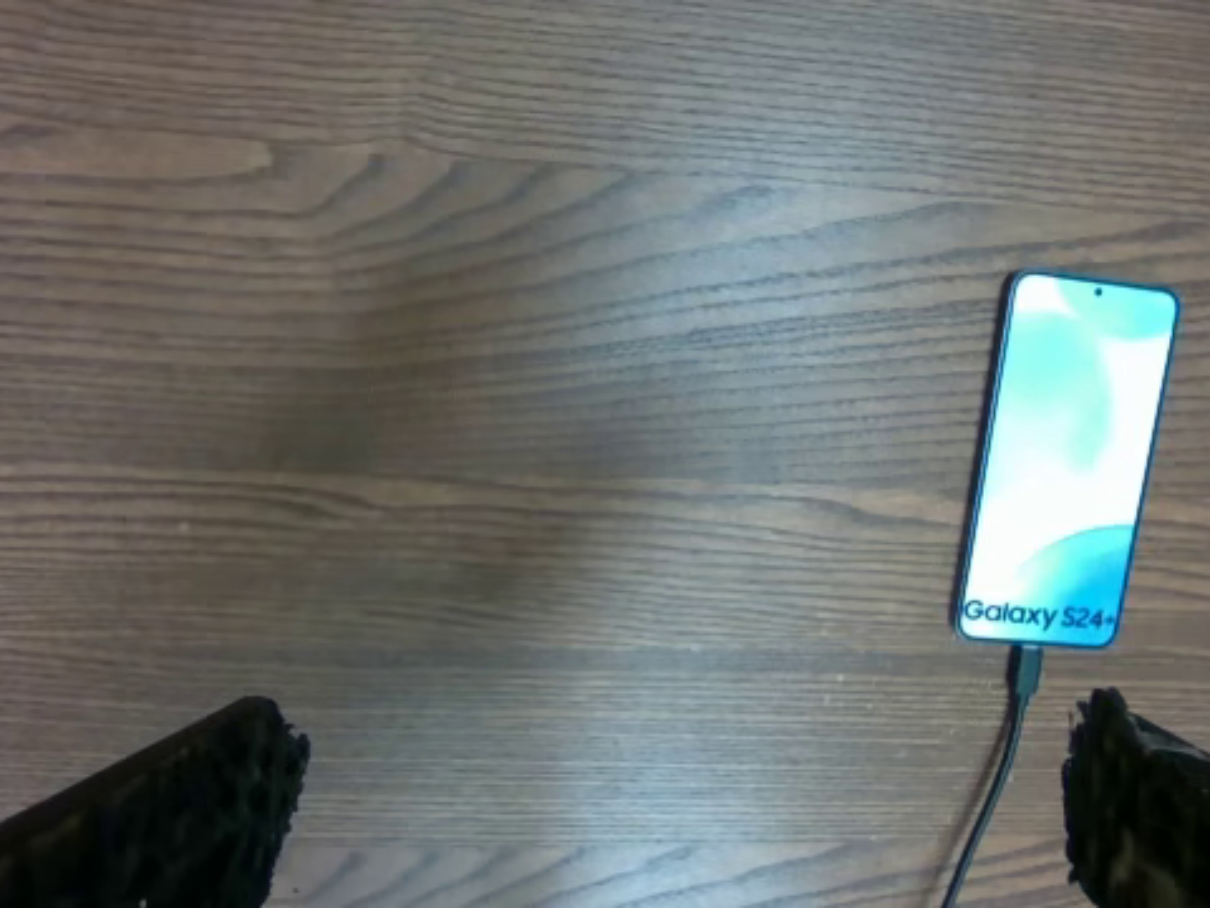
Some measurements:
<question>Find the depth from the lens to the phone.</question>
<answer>336 mm</answer>
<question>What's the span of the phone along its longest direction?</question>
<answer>154 mm</answer>
